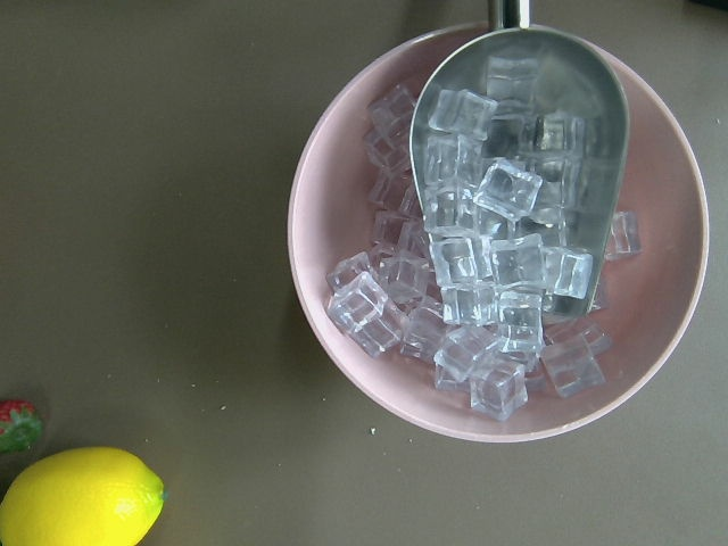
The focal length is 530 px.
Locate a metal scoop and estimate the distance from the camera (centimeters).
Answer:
[592,102], 24.7 centimeters

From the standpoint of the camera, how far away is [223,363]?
34.8 centimetres

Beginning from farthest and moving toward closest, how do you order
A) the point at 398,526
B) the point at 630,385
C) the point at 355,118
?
the point at 398,526, the point at 355,118, the point at 630,385

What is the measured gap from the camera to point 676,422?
34.6cm

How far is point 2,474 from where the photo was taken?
0.345 m

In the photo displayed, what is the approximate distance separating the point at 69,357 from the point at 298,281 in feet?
0.653

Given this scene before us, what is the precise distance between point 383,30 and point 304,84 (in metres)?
0.065

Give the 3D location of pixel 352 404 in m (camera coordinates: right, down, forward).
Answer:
(-0.009, 0.088, 0.347)

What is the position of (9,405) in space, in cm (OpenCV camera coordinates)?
(-22.1, 8.3, 32.5)

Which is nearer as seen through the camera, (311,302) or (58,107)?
(311,302)

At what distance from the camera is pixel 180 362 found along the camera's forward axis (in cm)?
34.8

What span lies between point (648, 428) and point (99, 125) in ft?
1.367

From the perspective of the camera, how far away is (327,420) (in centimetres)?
34.7

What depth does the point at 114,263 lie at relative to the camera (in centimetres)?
35.0

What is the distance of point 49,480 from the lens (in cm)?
29.1

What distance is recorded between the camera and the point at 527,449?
34.6cm

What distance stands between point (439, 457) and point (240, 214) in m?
0.208

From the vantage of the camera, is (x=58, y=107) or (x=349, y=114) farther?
(x=58, y=107)
